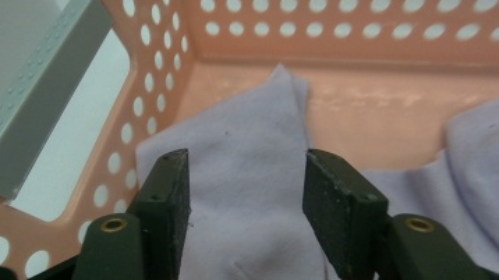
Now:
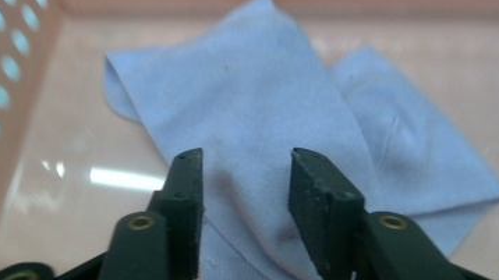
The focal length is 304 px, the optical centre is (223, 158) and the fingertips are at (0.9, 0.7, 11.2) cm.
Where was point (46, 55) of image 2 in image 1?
[181, 92]
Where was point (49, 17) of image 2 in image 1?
[186, 62]
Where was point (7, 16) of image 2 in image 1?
[166, 62]
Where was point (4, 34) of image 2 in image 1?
[162, 75]
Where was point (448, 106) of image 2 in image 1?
out of view
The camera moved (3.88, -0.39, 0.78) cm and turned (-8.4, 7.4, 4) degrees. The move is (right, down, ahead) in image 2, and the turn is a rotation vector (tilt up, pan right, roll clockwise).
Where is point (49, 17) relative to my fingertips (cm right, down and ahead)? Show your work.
Match in image 1: (186, 62)
Lens distortion: small
Without the rotation = (186, 62) rotated by (8.4, -7.4, -4) degrees = (133, 11)
Shift in x = 133 − 49 = 84 px
Pixels from centre = 133 − 223 = -90 px
Depth = (focal length × move right − pixels from centre × move ahead) / shift = (304 × 3.88 − (-90) × 0.78) / 84 = (1179.52 − (-70.2)) / 84 = 1249.72 / 84 = 14.9 cm
Right of the camera = (x − centre x) × depth / focal length = (49 − 223) × 14.9 / 304 = -8.5 cm
Down from the camera = (y − centre y) × depth / focal length = (17 − 158) × 14.9 / 304 = -6.9 cm
From the fingertips = (right, down, depth) − fingertips = (-8.5, -6.9, 14.9) − (0.9, 0.7, 11.2) = (-9.4, -7.6, 3.7) cm
Is that point where the fingertips would close? no
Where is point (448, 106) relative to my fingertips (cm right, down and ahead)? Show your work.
Match in image 1: out of view, so can't triangulate
Estimated depth ≈ 13.7 cm
Right of the camera = (x − centre x) × depth / focal length = (448 − 223) × 13.7 / 304 = 10.1 cm
Down from the camera = (y − centre y) × depth / focal length = (106 − 158) × 13.7 / 304 = -2.3 cm
From the fingertips = (right, down, depth) − fingertips = (10.1, -2.3, 13.7) − (0.9, 0.7, 11.2) = (9.2, -3.0, 2.5) cm
Is that point where the fingertips would close? no
